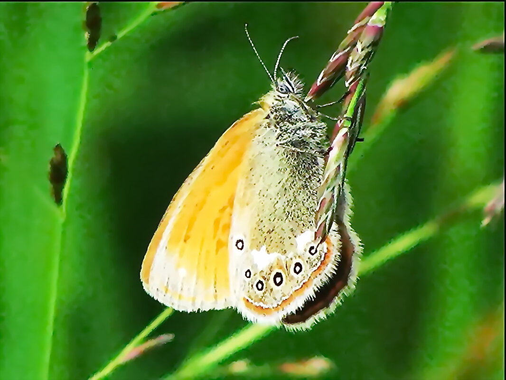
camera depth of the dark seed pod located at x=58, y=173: 52 millimeters
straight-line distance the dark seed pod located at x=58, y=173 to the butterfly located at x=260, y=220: 16 millimeters
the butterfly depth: 53 millimeters
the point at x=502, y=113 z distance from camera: 61 millimeters
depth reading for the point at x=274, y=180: 53 millimeters
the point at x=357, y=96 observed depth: 54 millimeters
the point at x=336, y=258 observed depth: 54 millimeters
